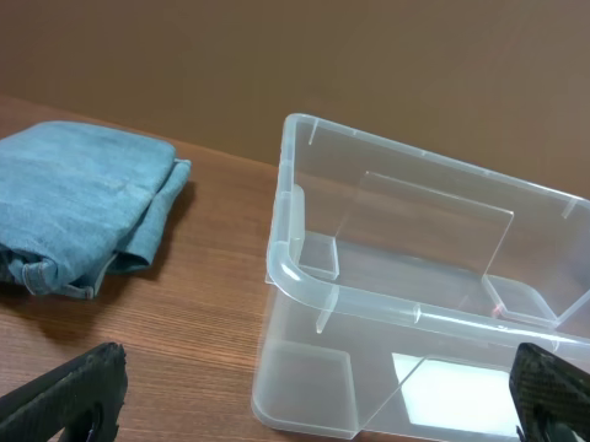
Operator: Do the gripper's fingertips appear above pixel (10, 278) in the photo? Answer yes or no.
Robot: no
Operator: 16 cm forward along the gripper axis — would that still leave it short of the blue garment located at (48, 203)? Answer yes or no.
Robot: yes
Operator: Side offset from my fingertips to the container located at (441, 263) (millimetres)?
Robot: right by 149 mm
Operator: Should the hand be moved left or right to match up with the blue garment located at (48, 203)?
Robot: left
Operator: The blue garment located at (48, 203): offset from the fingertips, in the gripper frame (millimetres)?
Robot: left by 213 mm, down by 50 mm, forward by 211 mm
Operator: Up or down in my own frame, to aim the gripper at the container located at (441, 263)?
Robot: down
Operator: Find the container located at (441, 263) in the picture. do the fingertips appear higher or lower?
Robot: lower
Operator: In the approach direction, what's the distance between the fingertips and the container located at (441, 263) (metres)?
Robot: 0.354 m
